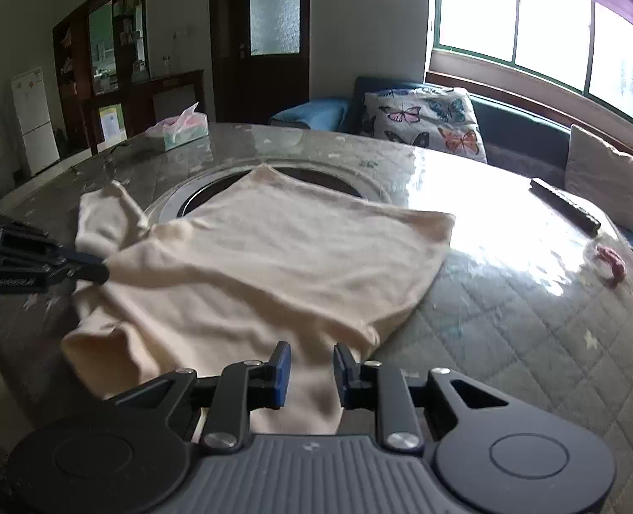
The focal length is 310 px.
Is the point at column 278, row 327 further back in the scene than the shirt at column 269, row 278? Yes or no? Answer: no
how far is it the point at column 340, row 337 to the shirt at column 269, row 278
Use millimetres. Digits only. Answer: 94
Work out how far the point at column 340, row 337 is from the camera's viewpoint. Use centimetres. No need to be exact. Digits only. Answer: 20
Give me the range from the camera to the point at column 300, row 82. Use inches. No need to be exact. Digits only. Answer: 83
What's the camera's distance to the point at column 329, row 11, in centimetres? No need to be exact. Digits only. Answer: 161
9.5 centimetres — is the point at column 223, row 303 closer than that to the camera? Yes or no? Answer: no
